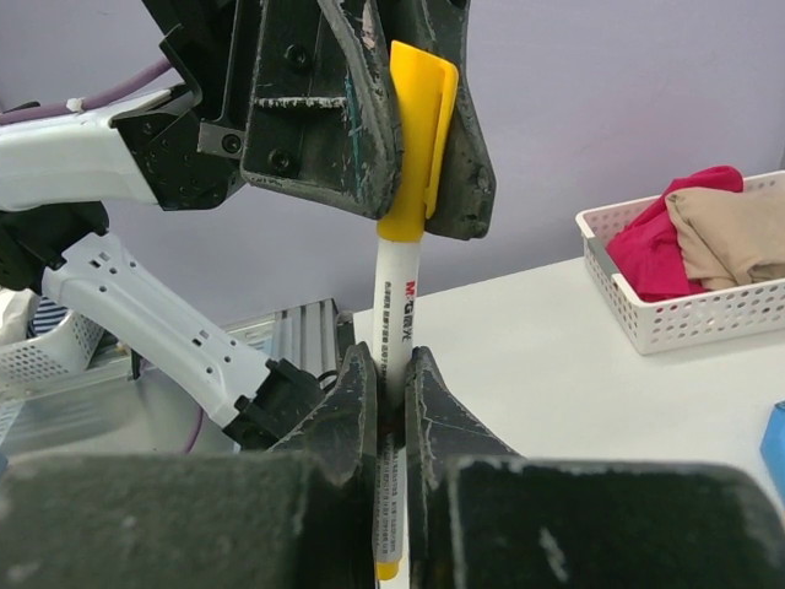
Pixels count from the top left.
Measured at the fingertips, my distance to the marker @ (423, 73) is 8 cm.
